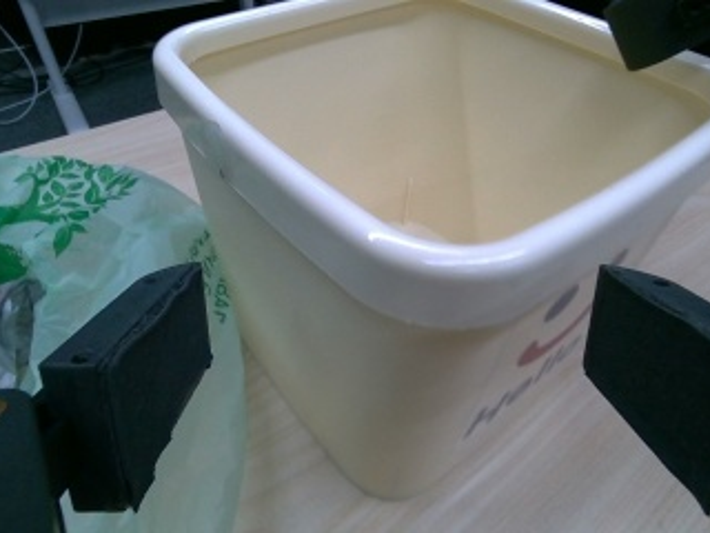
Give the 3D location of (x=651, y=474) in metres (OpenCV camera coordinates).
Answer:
(0.133, 0.093, 0.215)

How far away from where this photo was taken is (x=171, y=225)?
0.21m

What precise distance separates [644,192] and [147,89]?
2098mm

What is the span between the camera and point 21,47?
179.3cm

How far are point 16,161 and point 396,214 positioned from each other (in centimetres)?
20.7

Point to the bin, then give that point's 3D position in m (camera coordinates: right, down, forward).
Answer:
[373,367], at (0.005, 0.029, 0.139)

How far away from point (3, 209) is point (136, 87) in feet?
6.44

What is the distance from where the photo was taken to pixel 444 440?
174mm

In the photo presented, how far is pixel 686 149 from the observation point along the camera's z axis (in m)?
0.13

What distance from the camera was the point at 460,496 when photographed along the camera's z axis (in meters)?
0.20

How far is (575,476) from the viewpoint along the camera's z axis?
0.699 ft

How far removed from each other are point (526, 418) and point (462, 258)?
0.16 metres

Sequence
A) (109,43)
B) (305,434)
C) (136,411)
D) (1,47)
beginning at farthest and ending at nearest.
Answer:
(109,43), (1,47), (305,434), (136,411)

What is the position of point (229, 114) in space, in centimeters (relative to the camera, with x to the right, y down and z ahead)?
(-3.5, -4.2, 13.3)

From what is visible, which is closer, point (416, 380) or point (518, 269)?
point (518, 269)

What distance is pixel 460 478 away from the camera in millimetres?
210

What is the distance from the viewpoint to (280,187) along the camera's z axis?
10.6cm

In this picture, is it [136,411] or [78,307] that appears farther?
[78,307]
